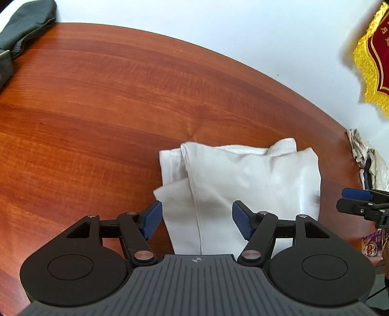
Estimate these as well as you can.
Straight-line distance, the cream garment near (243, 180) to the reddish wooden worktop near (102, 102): 24 cm.
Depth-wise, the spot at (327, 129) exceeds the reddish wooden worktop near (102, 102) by 29 cm.
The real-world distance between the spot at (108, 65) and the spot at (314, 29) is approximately 55 cm.
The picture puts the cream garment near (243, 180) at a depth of 24 cm.
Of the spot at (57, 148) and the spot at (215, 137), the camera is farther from the spot at (215, 137).
